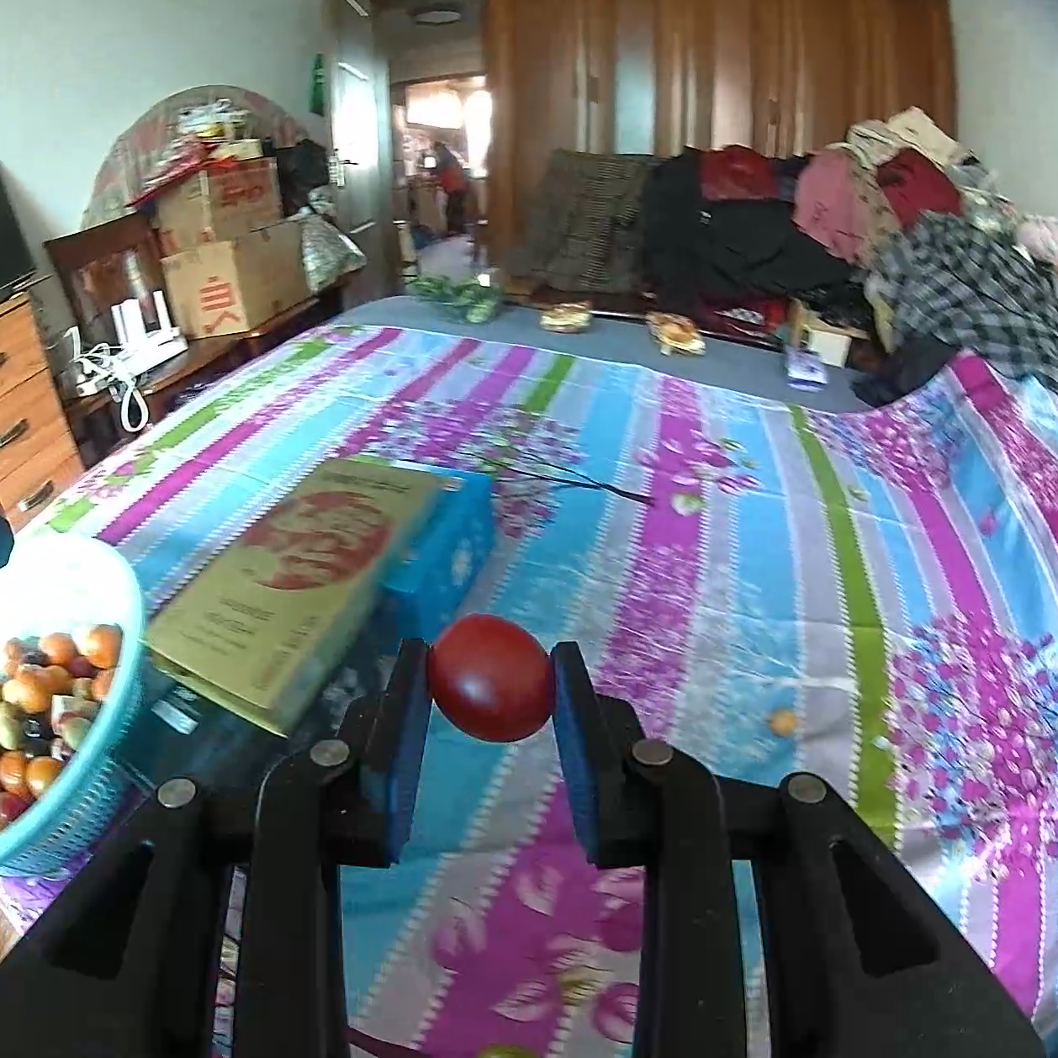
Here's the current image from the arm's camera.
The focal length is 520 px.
- To get the blue box located at <423, 589> over to the light blue perforated basket located at <59, 581>, would it have to go right or left in the image?
- Left
- Does the red fruit located at <489, 672> have a width larger than 0.07 m?
- No
- To bring the light blue perforated basket located at <59, 581> to the red fruit located at <489, 672>, is the motion to the right or to the left in the image?
- Right
- In camera depth, does carrying the light blue perforated basket located at <59, 581> to the red fruit located at <489, 672> take it farther from the lens or closer to the lens?
- Closer
